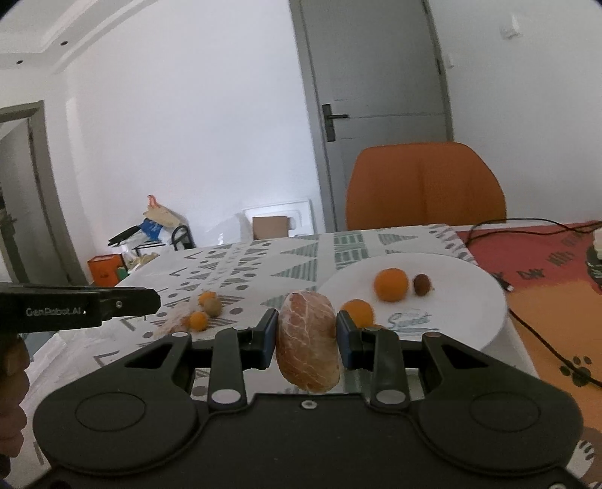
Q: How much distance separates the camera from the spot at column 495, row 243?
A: I'd say 43.4 cm.
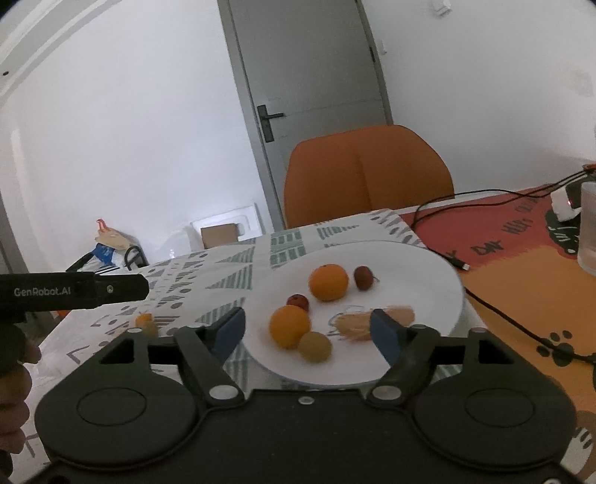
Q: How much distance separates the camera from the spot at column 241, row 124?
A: I'd say 153.9 cm.
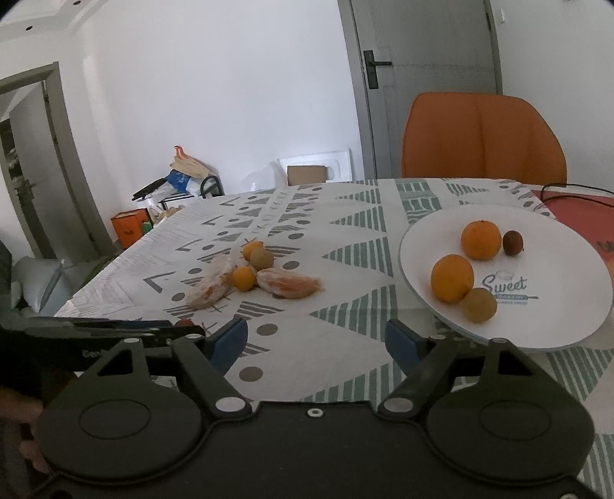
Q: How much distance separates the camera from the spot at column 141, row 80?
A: I'd say 157.6 cm.
